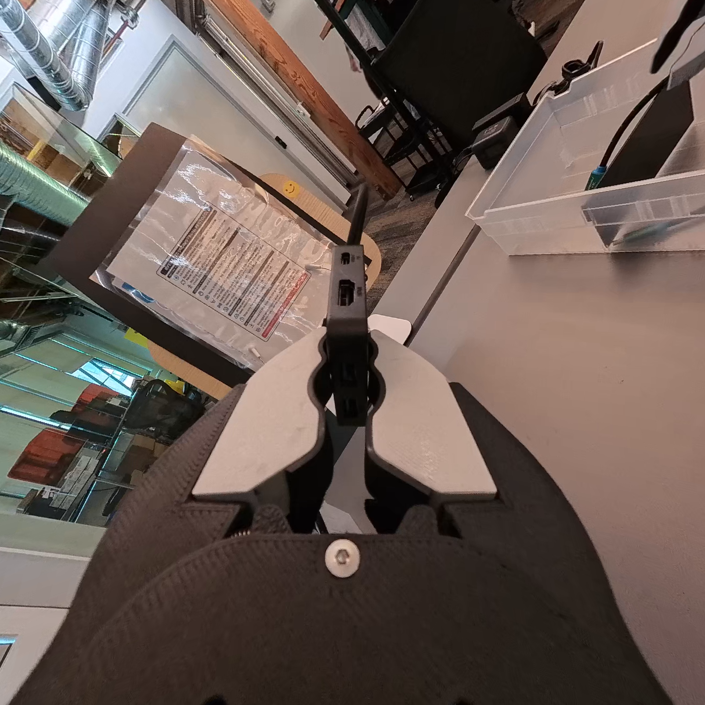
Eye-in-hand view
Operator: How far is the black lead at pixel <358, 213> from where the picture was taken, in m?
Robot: 0.143 m
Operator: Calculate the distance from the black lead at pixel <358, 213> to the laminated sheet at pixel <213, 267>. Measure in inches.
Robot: 14.1 in
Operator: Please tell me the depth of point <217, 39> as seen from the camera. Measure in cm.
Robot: 348.9 cm
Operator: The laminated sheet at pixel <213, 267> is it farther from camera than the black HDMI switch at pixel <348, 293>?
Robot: Yes
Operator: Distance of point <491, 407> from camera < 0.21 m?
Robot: No
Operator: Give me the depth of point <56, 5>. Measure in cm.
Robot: 212.2 cm
